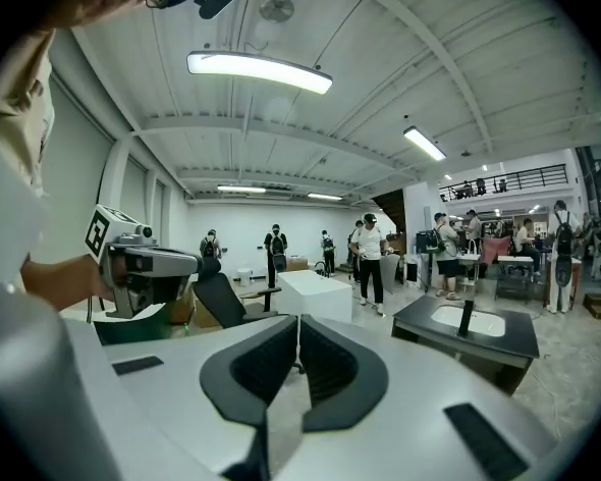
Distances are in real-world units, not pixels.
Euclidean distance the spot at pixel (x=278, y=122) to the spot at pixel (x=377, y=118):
4.6 feet
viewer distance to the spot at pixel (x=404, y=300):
8.5 feet
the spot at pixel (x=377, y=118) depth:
5.6 feet
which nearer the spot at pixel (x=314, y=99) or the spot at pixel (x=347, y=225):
the spot at pixel (x=314, y=99)
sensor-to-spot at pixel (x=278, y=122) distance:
6.2 feet
